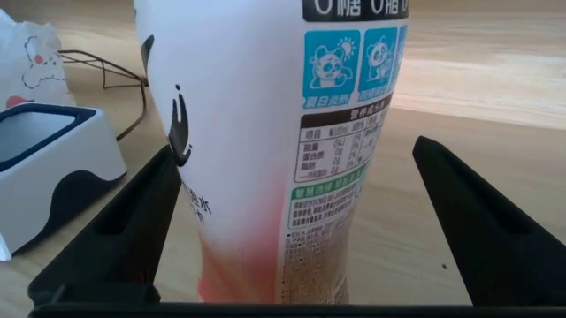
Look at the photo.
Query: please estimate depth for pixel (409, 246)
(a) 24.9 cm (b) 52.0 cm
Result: a
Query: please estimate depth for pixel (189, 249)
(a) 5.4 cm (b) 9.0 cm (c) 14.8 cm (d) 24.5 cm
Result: d
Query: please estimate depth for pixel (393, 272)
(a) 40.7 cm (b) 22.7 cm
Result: b
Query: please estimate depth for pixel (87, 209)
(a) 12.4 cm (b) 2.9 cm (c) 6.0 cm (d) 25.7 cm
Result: d
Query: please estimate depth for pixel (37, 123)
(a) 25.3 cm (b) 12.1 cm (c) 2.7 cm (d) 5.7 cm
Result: a
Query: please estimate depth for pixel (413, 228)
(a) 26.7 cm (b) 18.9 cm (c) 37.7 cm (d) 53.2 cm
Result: a
